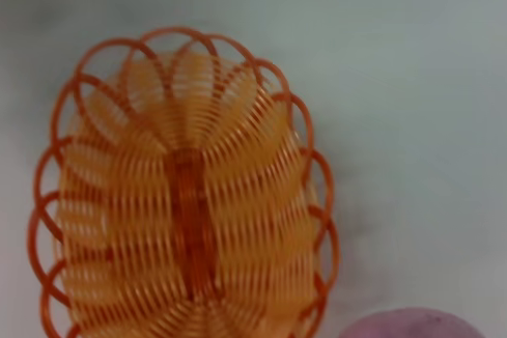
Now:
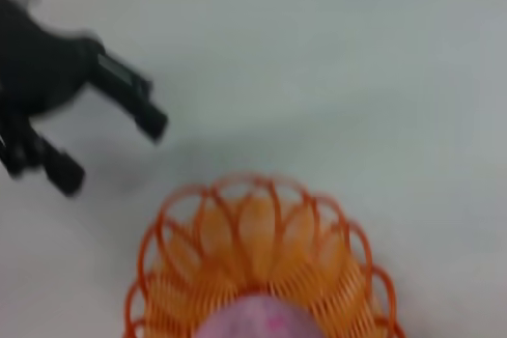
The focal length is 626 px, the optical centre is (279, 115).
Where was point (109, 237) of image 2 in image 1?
[28, 74]
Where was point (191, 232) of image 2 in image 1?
[116, 87]
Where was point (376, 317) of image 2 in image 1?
[311, 205]
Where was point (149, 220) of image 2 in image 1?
[74, 56]
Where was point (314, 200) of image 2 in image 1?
[257, 62]
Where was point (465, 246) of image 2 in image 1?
[418, 115]
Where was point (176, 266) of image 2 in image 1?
[98, 126]
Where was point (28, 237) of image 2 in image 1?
out of view
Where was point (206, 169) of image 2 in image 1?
out of view
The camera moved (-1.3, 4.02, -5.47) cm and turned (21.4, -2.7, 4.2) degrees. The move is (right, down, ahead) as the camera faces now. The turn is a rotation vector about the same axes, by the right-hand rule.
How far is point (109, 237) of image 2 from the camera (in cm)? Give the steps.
Match in image 1: (28, 74)
Lens distortion: small
Corrected for the turn = (28, 74) rotated by (-21.4, 2.7, -4.2) degrees = (56, 331)
Disparity in y = 331 − 237 = 94 px
Pixels from centre = 331 − 115 = 216 px
Depth = (focal length × move down − pixels from centre × move ahead) ÷ disparity = (626 × 4.02 − 216 × (-5.47)) ÷ 94 = (2516.52 − (-1181.52)) ÷ 94 = 3698.04 ÷ 94 = 39.3 cm
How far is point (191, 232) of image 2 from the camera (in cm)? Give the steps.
Match in image 1: (116, 87)
Lens distortion: small
Corrected for the turn = (116, 87) rotated by (-21.4, 2.7, -4.2) degrees = (146, 339)
Disparity in y = 339 − 232 = 107 px
Pixels from centre = 339 − 115 = 224 px
Depth = (focal length × move down − pixels from centre × move ahead) ÷ disparity = (626 × 4.02 − 224 × (-5.47)) ÷ 107 = (2516.52 − (-1225.28)) ÷ 107 = 3741.8 ÷ 107 = 35.0 cm
